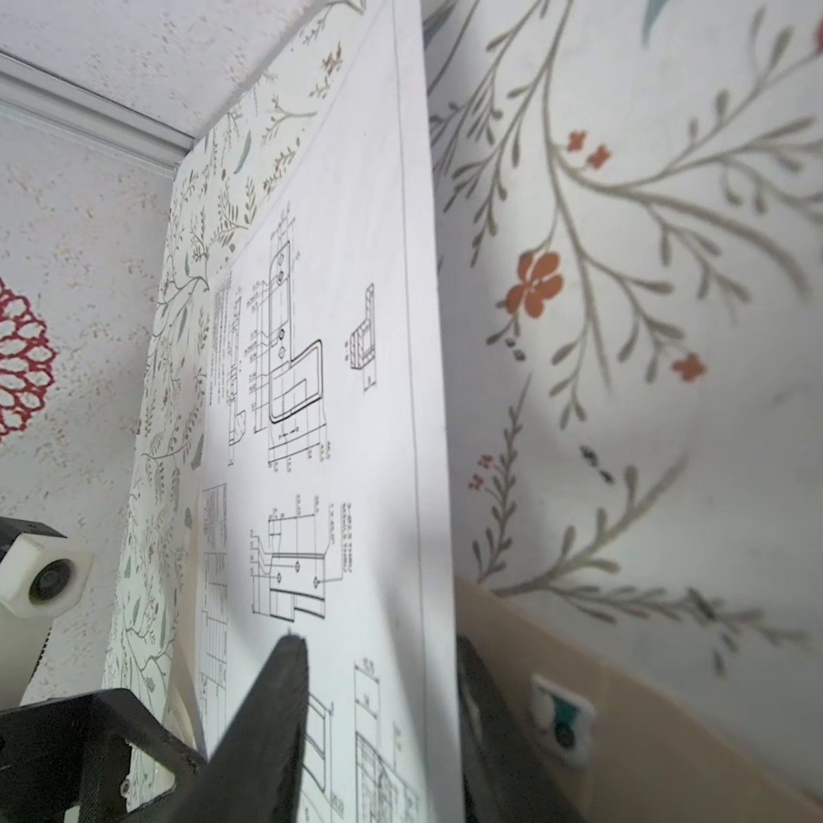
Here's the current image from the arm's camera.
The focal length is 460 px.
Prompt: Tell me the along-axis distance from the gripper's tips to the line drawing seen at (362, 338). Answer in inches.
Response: 2.3 inches

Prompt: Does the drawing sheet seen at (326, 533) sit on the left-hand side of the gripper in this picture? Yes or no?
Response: yes

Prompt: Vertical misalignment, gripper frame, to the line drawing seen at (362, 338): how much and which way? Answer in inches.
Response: 1.8 inches up

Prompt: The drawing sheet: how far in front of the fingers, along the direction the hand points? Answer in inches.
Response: 1.7 inches

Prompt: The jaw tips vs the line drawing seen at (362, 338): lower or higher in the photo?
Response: lower

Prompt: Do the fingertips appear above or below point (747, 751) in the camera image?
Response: above

